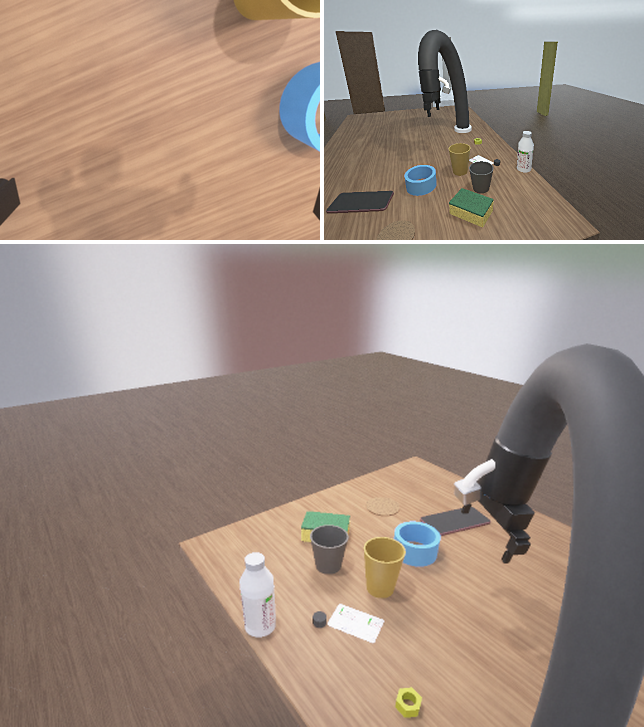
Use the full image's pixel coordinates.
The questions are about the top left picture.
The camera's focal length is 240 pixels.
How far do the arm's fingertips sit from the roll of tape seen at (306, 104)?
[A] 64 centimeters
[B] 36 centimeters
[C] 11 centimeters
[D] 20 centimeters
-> D
